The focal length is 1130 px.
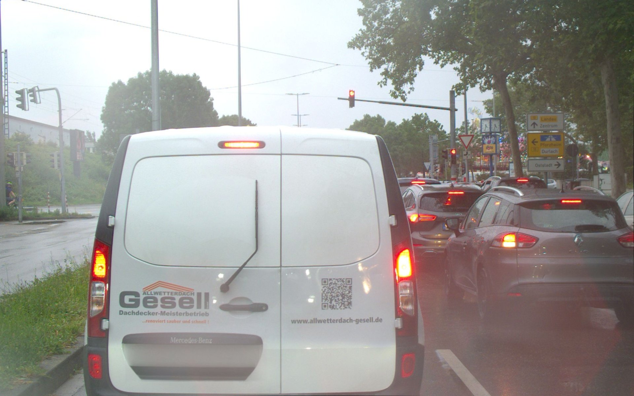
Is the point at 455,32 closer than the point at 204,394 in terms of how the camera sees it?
No

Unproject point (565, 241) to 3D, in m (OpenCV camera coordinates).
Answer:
(2.51, 0.48, 11.33)

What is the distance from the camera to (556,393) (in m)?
11.3

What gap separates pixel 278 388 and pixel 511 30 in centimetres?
3394

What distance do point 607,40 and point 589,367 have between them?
19.4 meters

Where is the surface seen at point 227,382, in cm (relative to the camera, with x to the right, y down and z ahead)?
(-42, 90, 546)

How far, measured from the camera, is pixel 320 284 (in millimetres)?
5485

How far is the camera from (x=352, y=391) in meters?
5.48

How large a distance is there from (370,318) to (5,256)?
5.86ft

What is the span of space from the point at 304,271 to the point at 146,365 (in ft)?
2.94

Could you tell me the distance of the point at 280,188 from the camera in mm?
5501

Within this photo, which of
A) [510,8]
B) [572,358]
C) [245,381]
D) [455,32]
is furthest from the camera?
[455,32]

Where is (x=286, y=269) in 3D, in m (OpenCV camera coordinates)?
(-0.14, 0.36, 5.48)

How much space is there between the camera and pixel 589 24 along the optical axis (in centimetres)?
3319

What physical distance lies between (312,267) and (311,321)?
26 cm

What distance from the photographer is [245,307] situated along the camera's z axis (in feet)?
17.9

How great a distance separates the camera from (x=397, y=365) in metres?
5.50

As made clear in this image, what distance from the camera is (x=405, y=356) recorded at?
5.52m

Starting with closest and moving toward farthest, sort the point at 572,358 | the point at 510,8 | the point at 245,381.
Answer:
1. the point at 245,381
2. the point at 572,358
3. the point at 510,8

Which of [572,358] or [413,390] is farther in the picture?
[572,358]

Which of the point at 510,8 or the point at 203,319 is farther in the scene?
the point at 510,8

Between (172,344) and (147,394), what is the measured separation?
0.27 m

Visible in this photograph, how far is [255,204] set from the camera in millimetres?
5505
